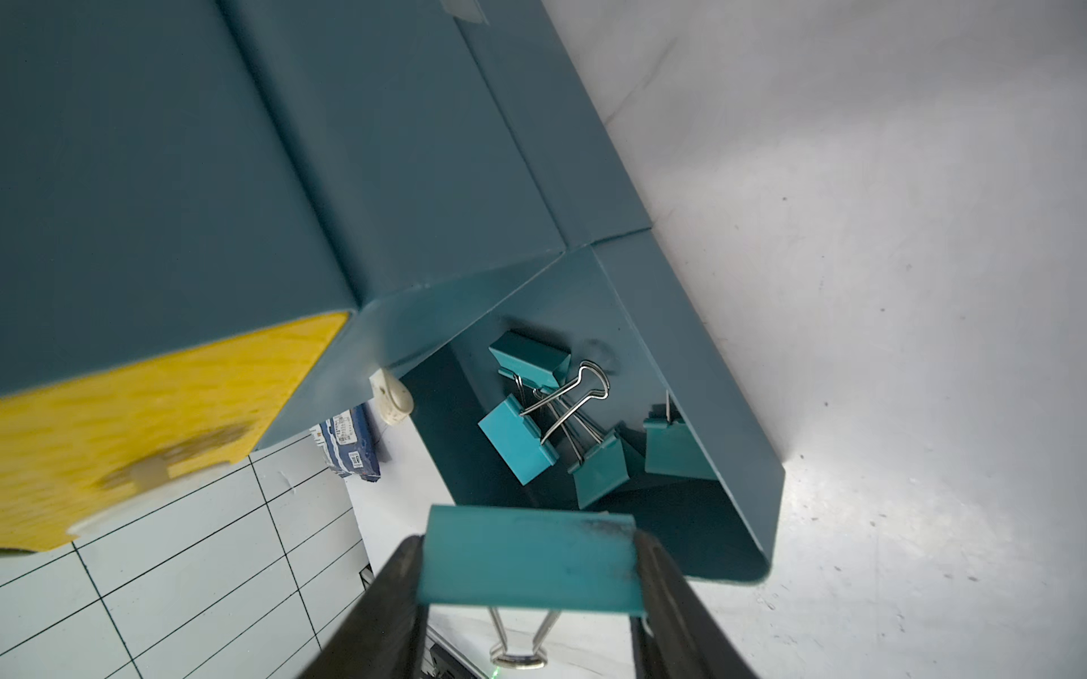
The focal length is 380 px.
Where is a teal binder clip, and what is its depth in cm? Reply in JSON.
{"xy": [530, 359], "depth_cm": 24.1}
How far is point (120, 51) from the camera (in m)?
0.067
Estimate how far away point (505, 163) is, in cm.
12.1
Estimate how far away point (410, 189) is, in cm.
9.5
